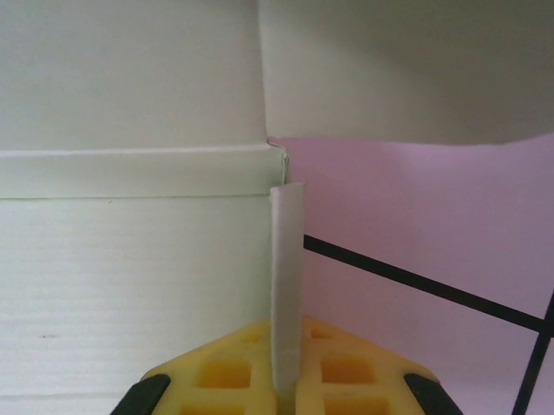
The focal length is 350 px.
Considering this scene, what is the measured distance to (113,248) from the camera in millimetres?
110

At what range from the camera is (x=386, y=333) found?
0.101 m

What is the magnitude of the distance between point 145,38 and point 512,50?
116 millimetres

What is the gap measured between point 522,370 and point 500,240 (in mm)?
40

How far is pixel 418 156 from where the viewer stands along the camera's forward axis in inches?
4.04

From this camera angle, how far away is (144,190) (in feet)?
0.361

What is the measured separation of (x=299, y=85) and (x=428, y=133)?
4.2cm

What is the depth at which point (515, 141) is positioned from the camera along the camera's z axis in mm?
103

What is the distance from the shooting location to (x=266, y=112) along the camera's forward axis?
108 millimetres

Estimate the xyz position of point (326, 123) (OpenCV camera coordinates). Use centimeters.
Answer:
(1.5, -2.6, 10.7)

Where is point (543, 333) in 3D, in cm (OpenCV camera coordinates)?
(8.0, 3.8, 10.2)

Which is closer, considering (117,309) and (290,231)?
(290,231)

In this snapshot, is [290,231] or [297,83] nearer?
[290,231]

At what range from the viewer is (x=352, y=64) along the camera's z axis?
0.108 metres

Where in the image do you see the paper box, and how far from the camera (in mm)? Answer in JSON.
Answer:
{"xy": [130, 261], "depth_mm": 110}

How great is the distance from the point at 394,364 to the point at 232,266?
0.056 meters

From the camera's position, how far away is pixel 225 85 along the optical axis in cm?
10.8
